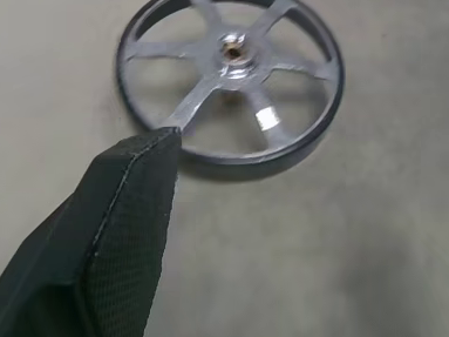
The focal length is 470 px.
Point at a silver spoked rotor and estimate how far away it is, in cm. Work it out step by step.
Pixel: (236, 56)
Edge pixels: (148, 5), (318, 142)
Span in the image = √((318 - 148)² + (142 - 5)²) = 218 px
Physical span ≈ 7.6 cm
Distance = focal length · physical span / span in the image = 470 · 7.6 / 218 = 16.4 cm
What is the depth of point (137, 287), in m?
0.073
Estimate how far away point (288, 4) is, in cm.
16.2
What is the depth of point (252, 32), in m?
0.157
